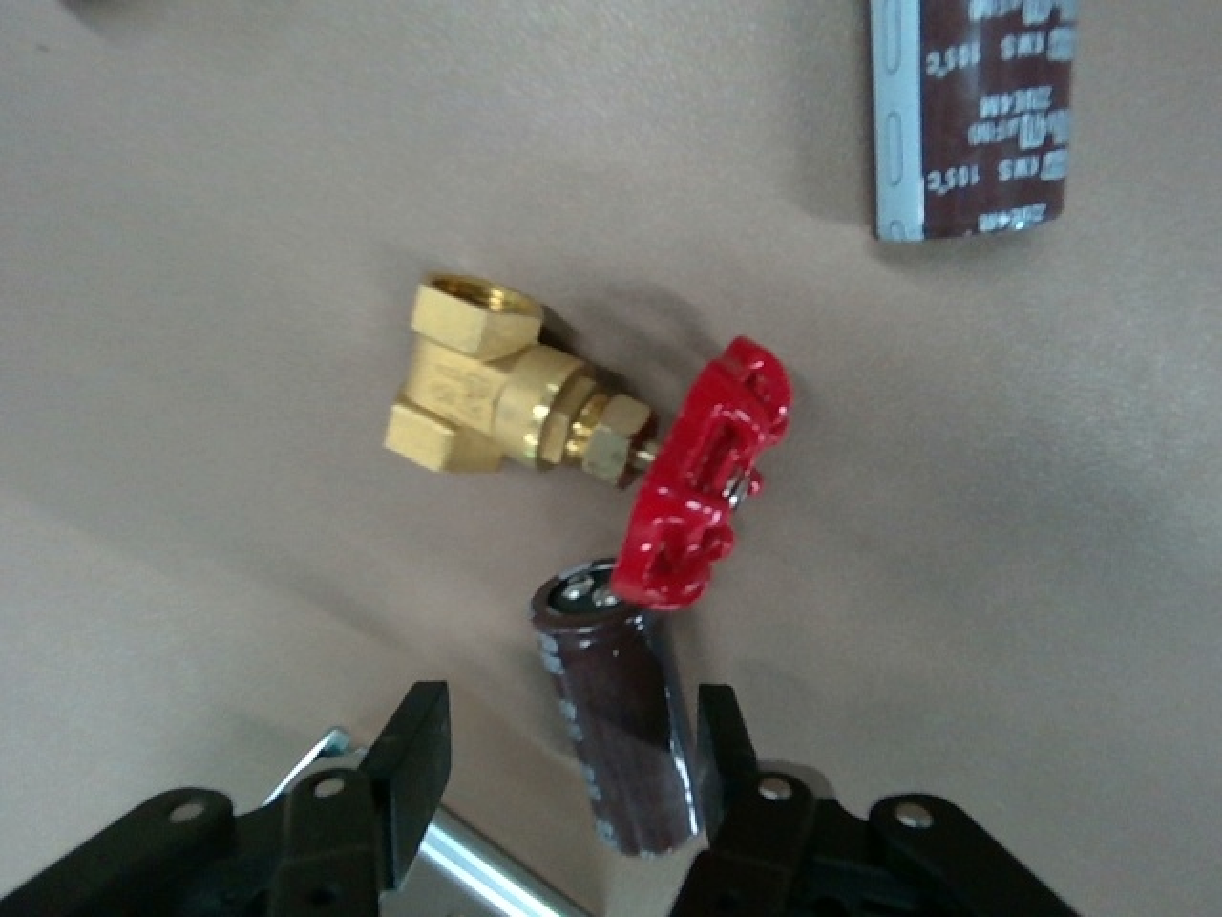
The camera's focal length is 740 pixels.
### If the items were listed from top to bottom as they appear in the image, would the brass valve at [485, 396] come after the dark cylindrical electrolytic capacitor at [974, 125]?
yes

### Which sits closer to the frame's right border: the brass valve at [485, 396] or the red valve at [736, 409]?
the red valve

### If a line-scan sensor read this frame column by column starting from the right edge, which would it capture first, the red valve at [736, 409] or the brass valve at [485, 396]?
the red valve

